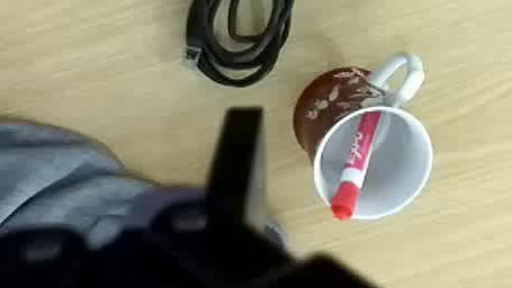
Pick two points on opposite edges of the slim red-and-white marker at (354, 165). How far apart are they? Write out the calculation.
Real size ≈ 8.5 cm
Opposite edges: (338, 218), (371, 111)
Apparent size = sqrt((371 - 338)^2 + (218 - 111)^2) = 112 px
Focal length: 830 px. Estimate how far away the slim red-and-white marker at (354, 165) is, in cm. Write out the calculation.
Distance = focal length * real size / apparent size = 830 * 8.5 / 112 = 63.0 cm
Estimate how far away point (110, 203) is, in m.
0.63
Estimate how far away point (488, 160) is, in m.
0.76
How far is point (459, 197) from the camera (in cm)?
76.1
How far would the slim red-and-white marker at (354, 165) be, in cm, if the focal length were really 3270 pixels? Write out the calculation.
Distance = focal length * real size / apparent size = 3270 * 8.5 / 112 = 248.2 cm
